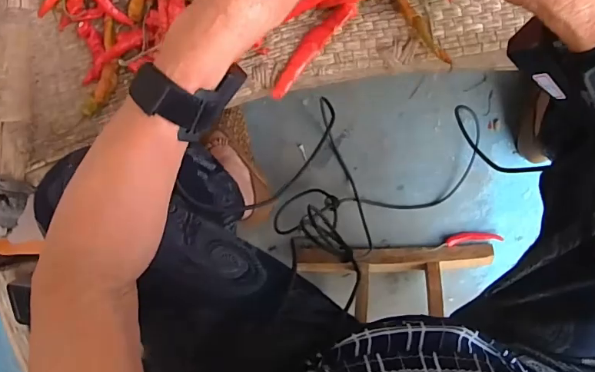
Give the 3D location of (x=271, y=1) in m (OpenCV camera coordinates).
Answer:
(-0.015, -0.109, 0.267)

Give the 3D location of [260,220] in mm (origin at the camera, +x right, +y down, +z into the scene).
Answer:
(-57, 54, 741)

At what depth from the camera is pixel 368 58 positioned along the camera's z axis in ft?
1.201

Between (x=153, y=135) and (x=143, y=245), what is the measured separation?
76 millimetres

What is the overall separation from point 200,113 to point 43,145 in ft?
0.716

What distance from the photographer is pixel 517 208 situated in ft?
2.357

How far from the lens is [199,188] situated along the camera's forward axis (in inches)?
17.15

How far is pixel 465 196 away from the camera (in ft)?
2.398

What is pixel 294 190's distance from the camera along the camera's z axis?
748mm

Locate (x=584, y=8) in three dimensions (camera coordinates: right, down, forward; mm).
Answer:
(143, -78, 189)

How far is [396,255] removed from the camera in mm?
740

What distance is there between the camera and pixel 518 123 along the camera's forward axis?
2.199ft

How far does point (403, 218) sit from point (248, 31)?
541 mm

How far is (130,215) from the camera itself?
0.277 m

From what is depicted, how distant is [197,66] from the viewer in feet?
0.862
